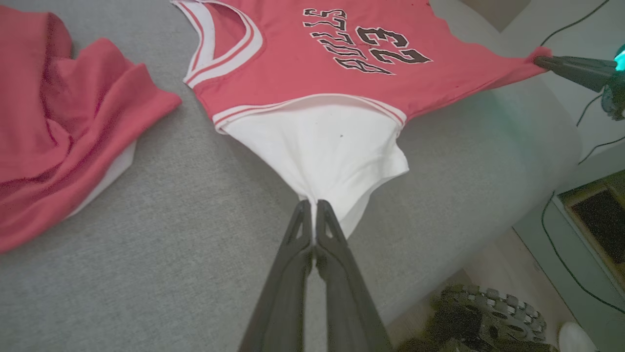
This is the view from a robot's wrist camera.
I want to know how far pixel (496, 108) is from the camera. Measure in cm. 36.7 centimeters
Between pixel (335, 165) and pixel (414, 14), which is further from where the shot was taken? pixel (414, 14)
What's farther from the viewpoint: pixel (415, 326) or pixel (571, 329)? pixel (571, 329)
Tell me which of pixel (183, 202) and pixel (539, 327) sits nearer to the lens. pixel (183, 202)
